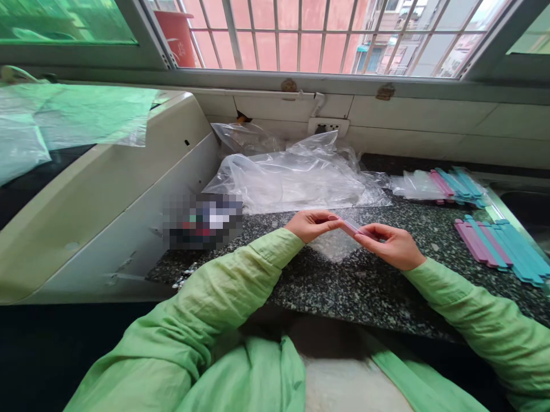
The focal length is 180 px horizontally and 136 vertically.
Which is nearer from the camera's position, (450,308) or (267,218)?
(450,308)

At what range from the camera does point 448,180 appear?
0.424 m

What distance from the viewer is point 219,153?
1.877 feet

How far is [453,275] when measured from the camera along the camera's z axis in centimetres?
22.7

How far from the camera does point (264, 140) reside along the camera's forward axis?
530 mm

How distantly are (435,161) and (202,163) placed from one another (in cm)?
72.6

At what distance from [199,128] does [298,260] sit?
48.6 centimetres

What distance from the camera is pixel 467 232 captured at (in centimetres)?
34.2

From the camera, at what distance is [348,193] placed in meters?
0.432

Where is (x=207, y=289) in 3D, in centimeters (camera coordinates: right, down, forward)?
(-9.0, 15.0, 25.3)

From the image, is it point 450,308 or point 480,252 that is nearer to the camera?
point 450,308

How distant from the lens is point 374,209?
411 mm

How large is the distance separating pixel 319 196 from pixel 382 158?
334 millimetres

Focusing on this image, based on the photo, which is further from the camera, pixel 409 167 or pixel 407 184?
pixel 409 167

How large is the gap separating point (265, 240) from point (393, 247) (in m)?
0.195

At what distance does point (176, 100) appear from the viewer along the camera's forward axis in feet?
1.315

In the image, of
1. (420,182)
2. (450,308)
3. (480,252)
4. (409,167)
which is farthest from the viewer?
(409,167)

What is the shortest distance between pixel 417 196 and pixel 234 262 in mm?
452

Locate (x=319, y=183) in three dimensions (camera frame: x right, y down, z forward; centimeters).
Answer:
(11.6, -7.6, 45.6)

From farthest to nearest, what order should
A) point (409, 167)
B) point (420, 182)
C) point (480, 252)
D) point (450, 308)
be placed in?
point (409, 167), point (420, 182), point (480, 252), point (450, 308)

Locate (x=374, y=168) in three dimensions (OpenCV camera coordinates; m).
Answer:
(0.302, -0.152, 0.520)

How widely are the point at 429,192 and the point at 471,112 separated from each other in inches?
11.32

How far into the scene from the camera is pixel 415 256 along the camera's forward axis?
0.242m
